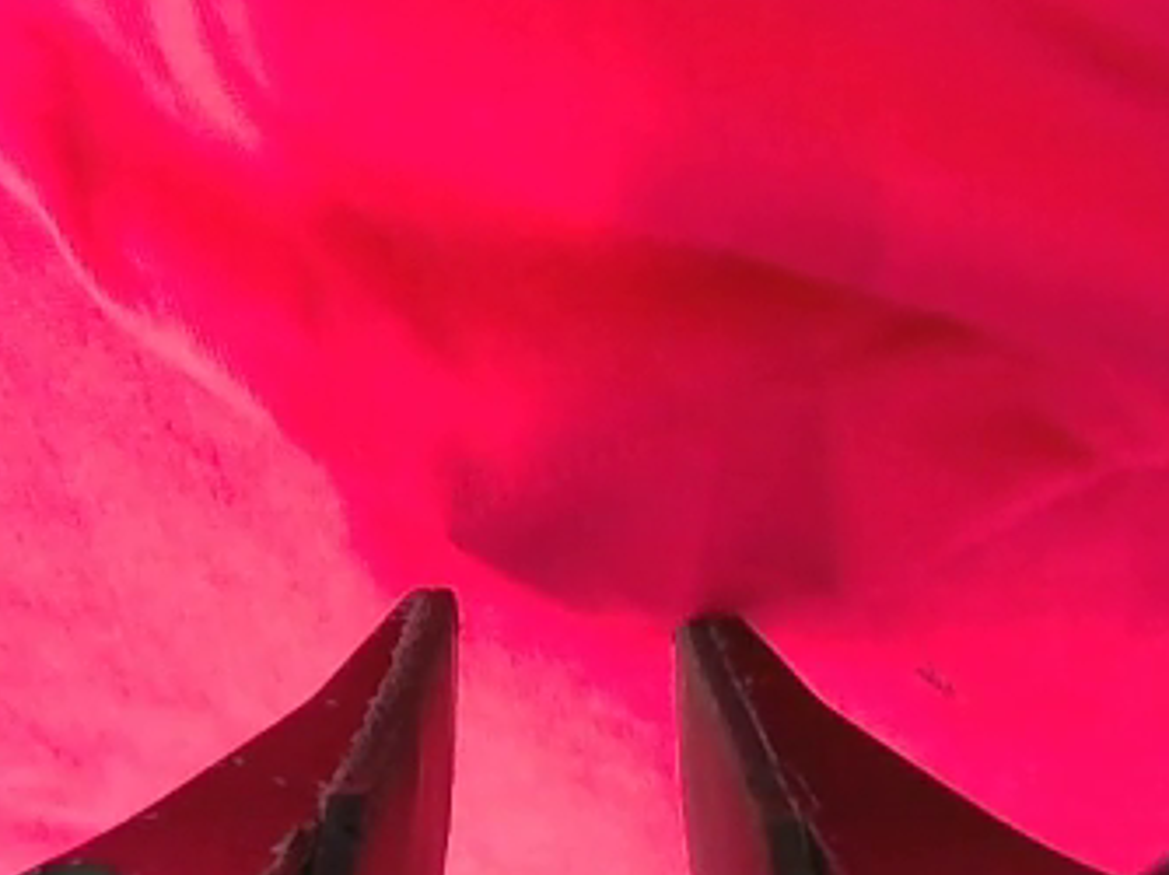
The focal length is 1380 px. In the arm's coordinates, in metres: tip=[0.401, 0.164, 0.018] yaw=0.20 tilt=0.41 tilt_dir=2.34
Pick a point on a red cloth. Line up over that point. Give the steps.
Red cloth: at (957, 134)
Spot straight below the gripper: (571, 598)
Error right in the image ≈ 0.035 m
Error up in the image ≈ 0.055 m
Image right, in the arm's axes = (cos(yaw), sin(yaw)) = (cos(0.20), sin(0.20)) = (0.980, 0.199)
Image up, in the arm's axes = (-sin(yaw), cos(yaw)) = (-0.199, 0.980)
Move = error right × image right + error up × image up = 0.035 × (0.980, 0.199) + 0.055 × (-0.199, 0.980) = (0.023, 0.061) m
Goal = tip + move = (0.401, 0.164) + (0.023, 0.061) = (0.424, 0.225) m
Distance to move = √(0.023² + 0.061²) = 0.065 m
Lined up to begin with (within 0.02 m)? 0.065 ≥ 0.02, so no
